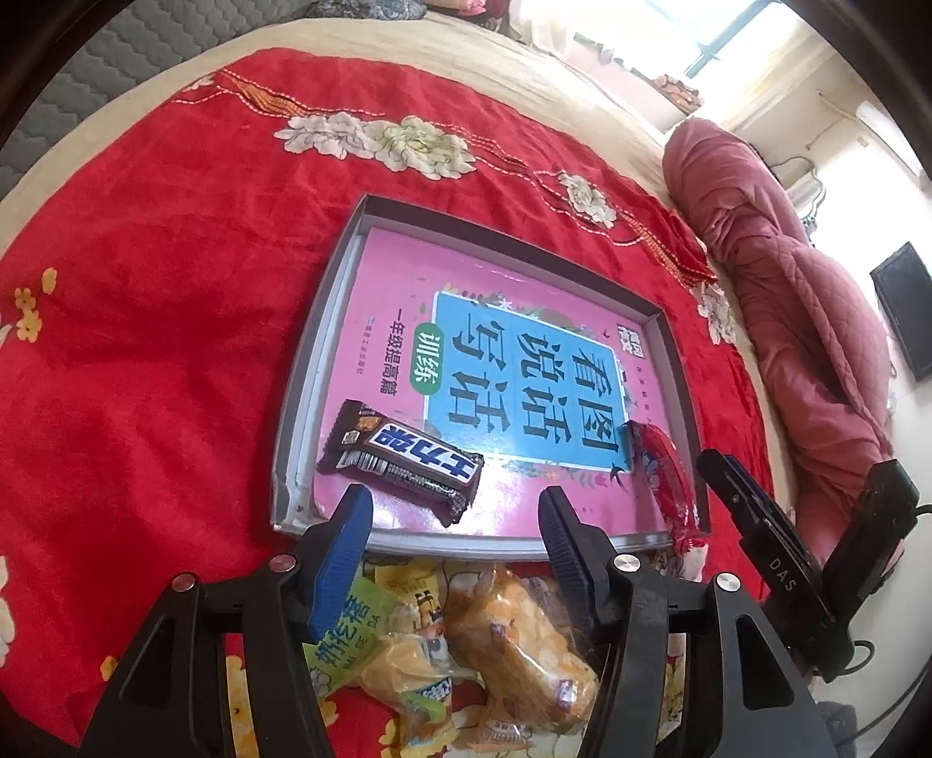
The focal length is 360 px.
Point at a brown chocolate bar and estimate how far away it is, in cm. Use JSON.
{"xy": [402, 460], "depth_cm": 16.9}
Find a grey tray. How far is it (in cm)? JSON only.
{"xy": [303, 373], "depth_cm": 16.9}
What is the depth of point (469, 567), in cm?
17.6
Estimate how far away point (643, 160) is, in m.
0.674
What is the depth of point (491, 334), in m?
0.248
